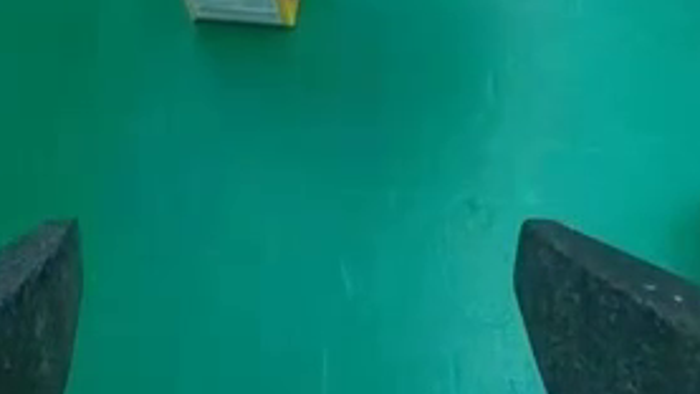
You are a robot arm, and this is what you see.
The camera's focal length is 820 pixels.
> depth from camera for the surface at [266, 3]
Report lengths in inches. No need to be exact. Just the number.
12
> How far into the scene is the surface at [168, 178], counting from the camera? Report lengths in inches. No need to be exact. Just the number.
12
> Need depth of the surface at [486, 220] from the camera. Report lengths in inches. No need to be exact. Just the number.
12
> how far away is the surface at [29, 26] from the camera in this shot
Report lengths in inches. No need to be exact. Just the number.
13
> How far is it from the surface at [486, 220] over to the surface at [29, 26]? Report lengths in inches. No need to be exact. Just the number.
8
